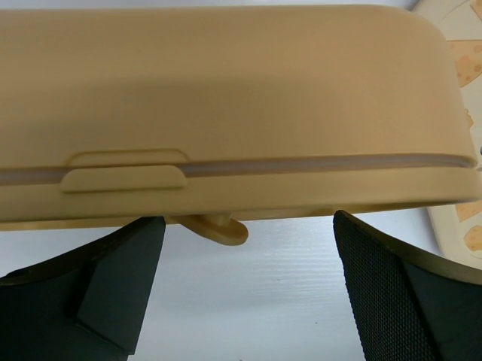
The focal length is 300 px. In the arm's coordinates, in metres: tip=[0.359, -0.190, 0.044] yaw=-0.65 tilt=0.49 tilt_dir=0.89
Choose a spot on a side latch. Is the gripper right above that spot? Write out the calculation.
Side latch: at (124, 170)
Spot straight below the gripper: (246, 210)
Gap right in the image ≈ -0.034 m
Gap up in the image ≈ 0.045 m
Image right, in the arm's axes = (cos(yaw), sin(yaw)) = (cos(-0.65), sin(-0.65)) = (0.796, -0.605)
Image up, in the arm's axes = (-sin(yaw), cos(yaw)) = (0.605, 0.796)
Move = gap right * image right + gap up * image up = -0.034 * (0.796, -0.605) + 0.045 * (0.605, 0.796) = (0.000, 0.056) m
New position = tip + move = (0.359, -0.190) + (0.000, 0.056) = (0.359, -0.134) m
Distance to move = sqrt(0.000^2 + 0.056^2) = 0.056 m
Lined up (within 0.02 m)? 0.056 >= 0.02, so no
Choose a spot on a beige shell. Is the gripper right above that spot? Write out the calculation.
Beige shell: at (225, 89)
Spot straight below the gripper: (246, 210)
Gap right in the image ≈ -0.006 m
Gap up in the image ≈ 0.066 m
Image right, in the arm's axes = (cos(yaw), sin(yaw)) = (cos(-0.65), sin(-0.65)) = (0.796, -0.605)
Image up, in the arm's axes = (-sin(yaw), cos(yaw)) = (0.605, 0.796)
Move = gap right * image right + gap up * image up = -0.006 * (0.796, -0.605) + 0.066 * (0.605, 0.796) = (0.035, 0.056) m
New position = tip + move = (0.359, -0.190) + (0.035, 0.056) = (0.394, -0.134) m
Distance to move = sqrt(0.035^2 + 0.056^2) = 0.066 m
Lined up (within 0.02 m)? 0.066 >= 0.02, so no
